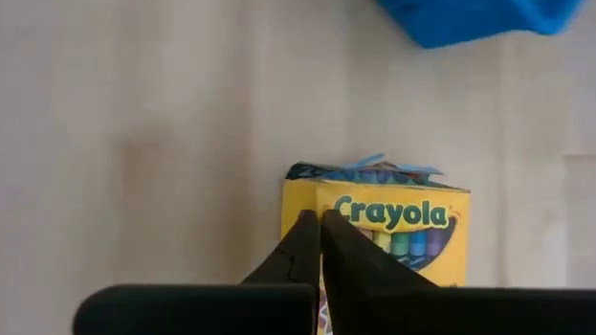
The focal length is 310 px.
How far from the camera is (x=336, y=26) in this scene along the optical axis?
0.133m

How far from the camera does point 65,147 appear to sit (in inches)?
4.09

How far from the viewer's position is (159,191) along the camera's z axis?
11.2cm

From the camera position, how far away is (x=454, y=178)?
5.87 inches

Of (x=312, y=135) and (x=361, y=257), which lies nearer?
(x=361, y=257)

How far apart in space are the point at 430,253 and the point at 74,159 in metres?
0.135

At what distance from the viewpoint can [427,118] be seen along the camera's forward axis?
0.477 feet

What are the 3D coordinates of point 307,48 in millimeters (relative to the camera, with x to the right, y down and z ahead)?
(4, -50, 129)

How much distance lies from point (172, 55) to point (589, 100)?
0.727 feet

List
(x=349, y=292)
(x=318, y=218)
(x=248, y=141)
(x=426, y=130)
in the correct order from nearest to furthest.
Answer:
(x=349, y=292)
(x=318, y=218)
(x=248, y=141)
(x=426, y=130)

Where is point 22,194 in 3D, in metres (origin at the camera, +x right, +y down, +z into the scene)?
(-0.091, 0.009, 0.100)

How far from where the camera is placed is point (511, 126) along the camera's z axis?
0.160 meters

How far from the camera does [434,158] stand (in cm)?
14.6

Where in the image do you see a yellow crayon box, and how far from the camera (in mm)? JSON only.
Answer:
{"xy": [392, 235], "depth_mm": 117}

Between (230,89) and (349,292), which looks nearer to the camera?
(349,292)

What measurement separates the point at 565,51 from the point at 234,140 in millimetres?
189

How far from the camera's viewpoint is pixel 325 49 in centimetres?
13.2

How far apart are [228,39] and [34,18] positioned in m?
0.064
